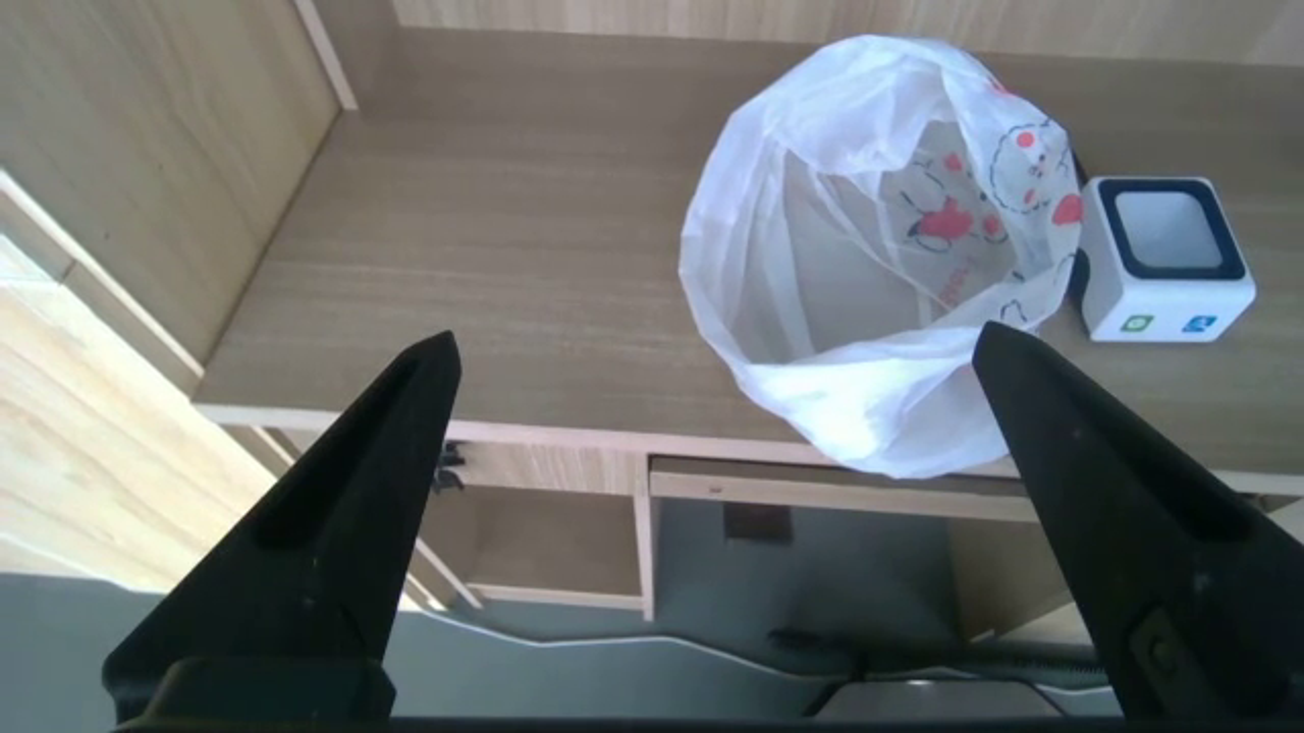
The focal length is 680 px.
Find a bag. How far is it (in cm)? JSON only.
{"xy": [885, 210], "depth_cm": 55.1}
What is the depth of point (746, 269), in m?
0.505
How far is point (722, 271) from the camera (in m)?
0.494
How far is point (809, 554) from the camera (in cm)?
109.1
